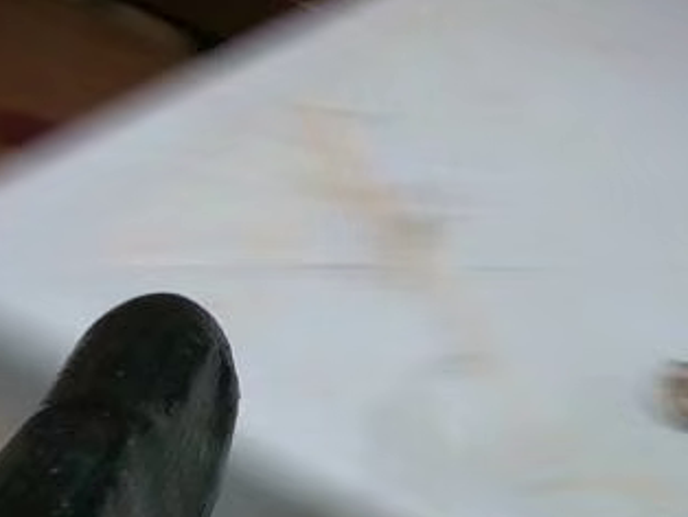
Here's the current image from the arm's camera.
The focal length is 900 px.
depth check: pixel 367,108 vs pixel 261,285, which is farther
The farther one is pixel 367,108.
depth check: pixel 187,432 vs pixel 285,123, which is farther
The farther one is pixel 285,123.
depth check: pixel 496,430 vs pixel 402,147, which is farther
The farther one is pixel 402,147.
